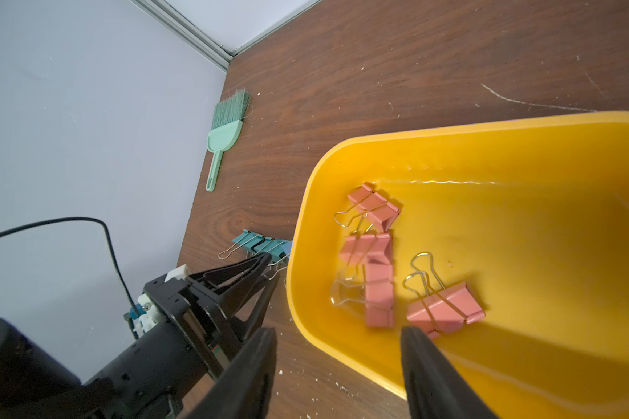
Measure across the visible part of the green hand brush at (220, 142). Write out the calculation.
Physical size ≈ 21.1 cm
Edges: (206, 190), (236, 91)
Apparent size = sqrt((236 - 206)^2 + (190 - 91)^2) = 103 px
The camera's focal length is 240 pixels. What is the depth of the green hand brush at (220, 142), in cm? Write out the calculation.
Distance = focal length * physical size / apparent size = 240 * 21.1 / 103 = 49.2 cm
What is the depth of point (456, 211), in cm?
21.6
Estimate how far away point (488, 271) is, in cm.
19.1
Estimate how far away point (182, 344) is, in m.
0.188
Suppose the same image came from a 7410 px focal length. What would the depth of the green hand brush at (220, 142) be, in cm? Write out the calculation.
Distance = focal length * physical size / apparent size = 7410 * 21.1 / 103 = 1518.0 cm
